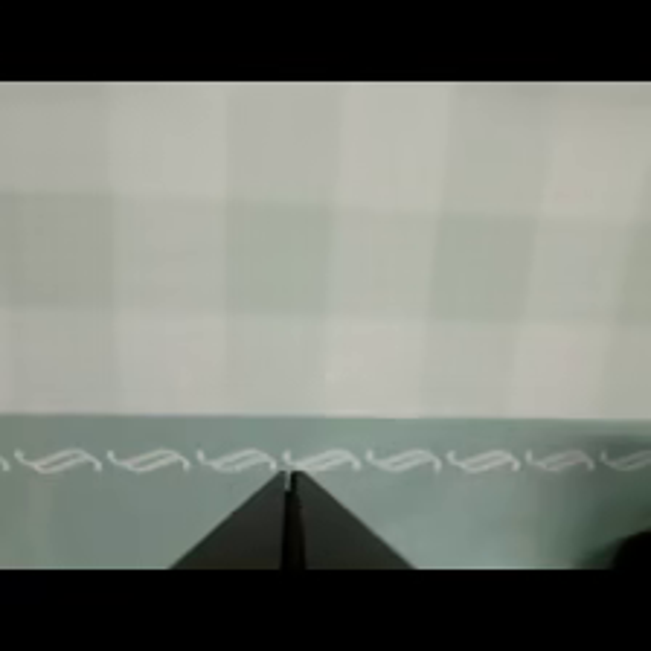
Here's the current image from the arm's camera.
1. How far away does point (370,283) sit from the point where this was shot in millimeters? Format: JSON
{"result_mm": 277}
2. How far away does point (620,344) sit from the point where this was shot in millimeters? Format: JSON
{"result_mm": 302}
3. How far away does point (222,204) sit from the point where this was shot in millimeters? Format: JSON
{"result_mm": 258}
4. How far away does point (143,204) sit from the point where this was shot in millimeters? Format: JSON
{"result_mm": 254}
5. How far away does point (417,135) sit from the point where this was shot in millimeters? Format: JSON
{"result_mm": 259}
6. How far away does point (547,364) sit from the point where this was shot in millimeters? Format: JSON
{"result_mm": 300}
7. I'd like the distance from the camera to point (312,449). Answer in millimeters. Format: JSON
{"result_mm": 297}
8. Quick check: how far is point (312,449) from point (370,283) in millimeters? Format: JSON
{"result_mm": 78}
